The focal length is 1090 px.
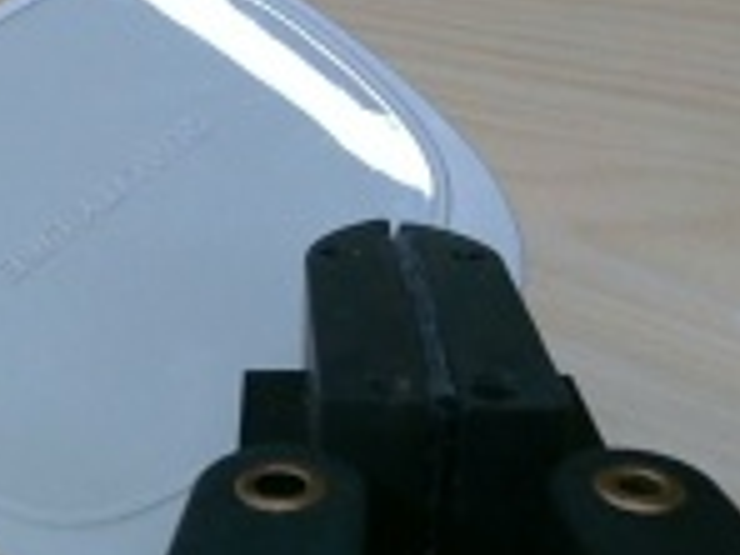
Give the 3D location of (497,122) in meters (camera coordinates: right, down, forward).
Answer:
(0.035, -0.043, 0.305)

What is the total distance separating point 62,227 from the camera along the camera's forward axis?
13.8cm

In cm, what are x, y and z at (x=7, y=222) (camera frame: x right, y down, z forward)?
(-4.7, -0.7, 13.9)

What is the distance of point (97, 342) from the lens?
12.7 centimetres

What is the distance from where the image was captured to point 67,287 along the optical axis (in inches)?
5.21

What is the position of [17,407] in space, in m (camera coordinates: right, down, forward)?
(-0.040, 0.015, 0.122)

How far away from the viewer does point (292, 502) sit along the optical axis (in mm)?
71

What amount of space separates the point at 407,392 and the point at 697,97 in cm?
23.7

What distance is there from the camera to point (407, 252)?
0.361ft

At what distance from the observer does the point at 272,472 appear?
0.074m

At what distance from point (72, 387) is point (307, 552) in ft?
0.217

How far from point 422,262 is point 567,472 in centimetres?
3.3

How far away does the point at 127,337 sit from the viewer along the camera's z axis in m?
0.127

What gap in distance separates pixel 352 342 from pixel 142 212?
0.060 metres

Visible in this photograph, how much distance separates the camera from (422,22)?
1.121ft

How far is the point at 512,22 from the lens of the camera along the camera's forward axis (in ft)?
1.089

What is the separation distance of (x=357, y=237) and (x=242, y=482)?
46 millimetres
